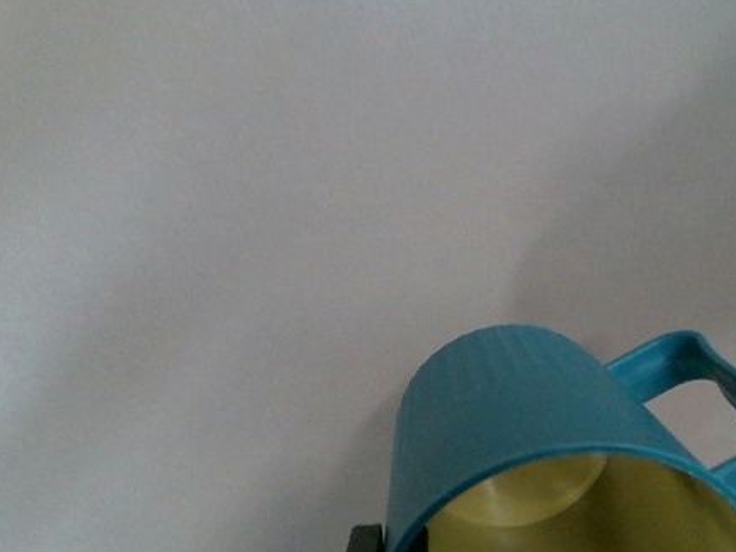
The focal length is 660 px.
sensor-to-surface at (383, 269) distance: 30.6 cm.
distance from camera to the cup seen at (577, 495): 21.6 cm.
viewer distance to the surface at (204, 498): 33.7 cm.
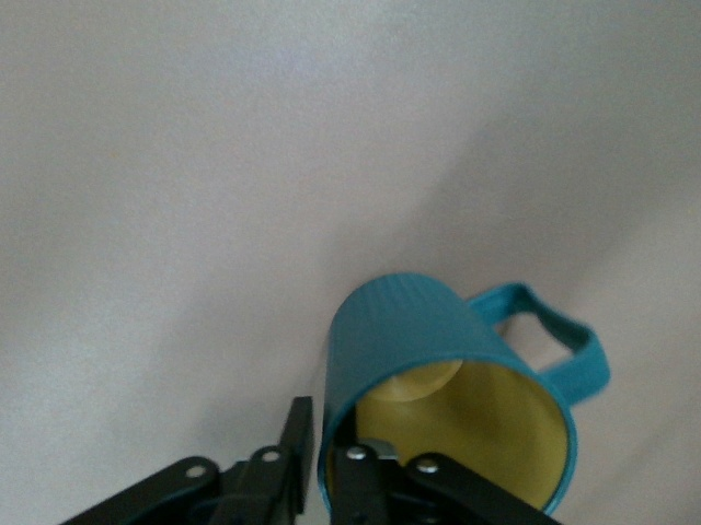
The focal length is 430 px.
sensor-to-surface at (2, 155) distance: 18.7 cm.
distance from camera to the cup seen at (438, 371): 21.8 cm.
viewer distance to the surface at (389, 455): 12.4 cm.
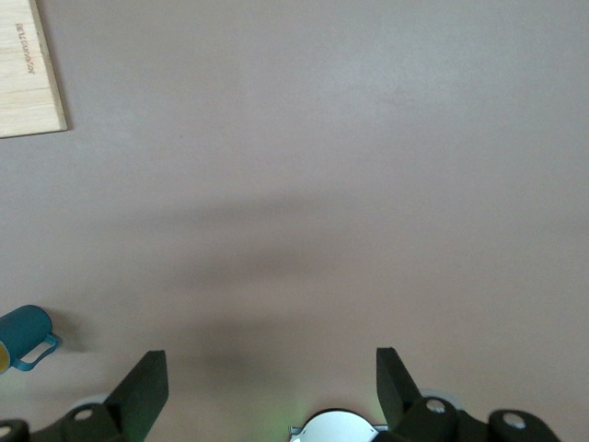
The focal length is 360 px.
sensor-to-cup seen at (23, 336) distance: 59.6 cm.
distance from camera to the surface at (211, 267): 61.0 cm.
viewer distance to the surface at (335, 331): 61.9 cm.
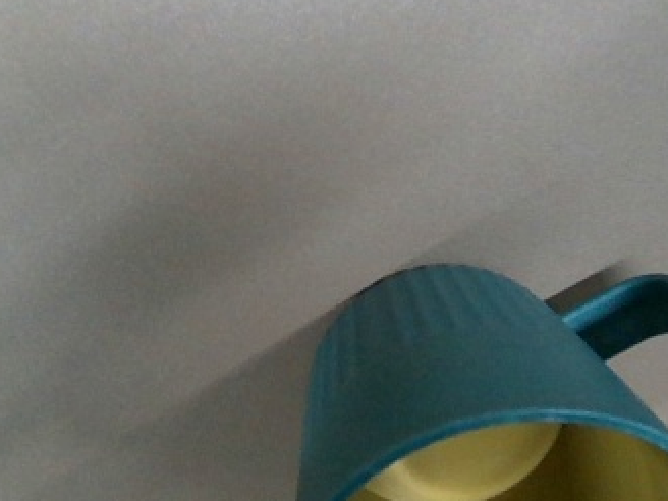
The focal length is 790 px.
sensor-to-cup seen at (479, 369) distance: 14.5 cm.
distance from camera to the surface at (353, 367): 17.2 cm.
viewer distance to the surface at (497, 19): 19.2 cm.
